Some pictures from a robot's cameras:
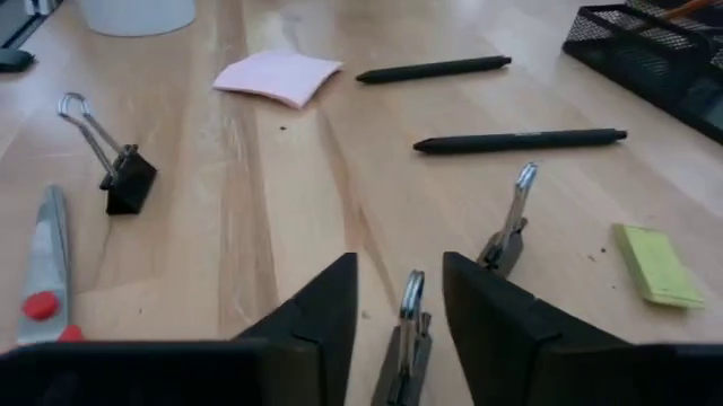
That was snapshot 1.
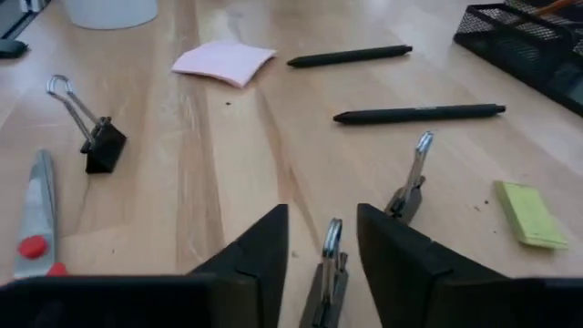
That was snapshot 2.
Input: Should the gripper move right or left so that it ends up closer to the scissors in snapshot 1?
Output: left
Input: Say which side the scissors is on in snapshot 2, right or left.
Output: left
